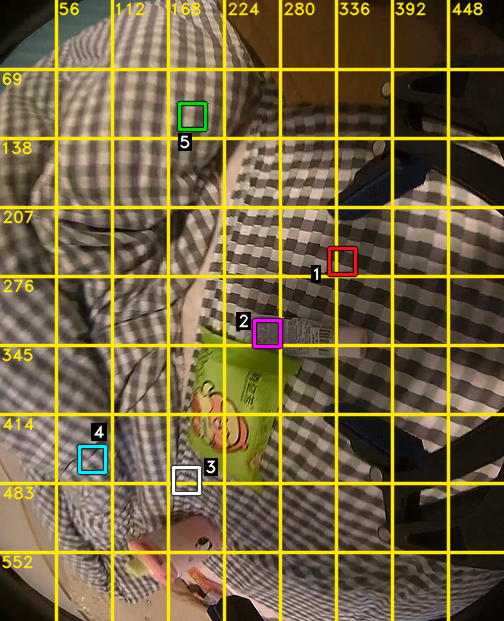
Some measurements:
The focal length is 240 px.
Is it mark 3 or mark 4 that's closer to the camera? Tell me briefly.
Mark 4 is the nearer one.
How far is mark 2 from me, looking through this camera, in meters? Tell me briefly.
I'd say 0.195m.
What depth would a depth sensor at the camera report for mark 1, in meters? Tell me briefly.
That's 0.161m.
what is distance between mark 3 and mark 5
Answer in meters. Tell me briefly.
I'd say 0.433m.
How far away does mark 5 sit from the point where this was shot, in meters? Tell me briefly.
The depth is 0.150m.
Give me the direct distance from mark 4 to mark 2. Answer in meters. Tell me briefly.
It comes to 0.243m.
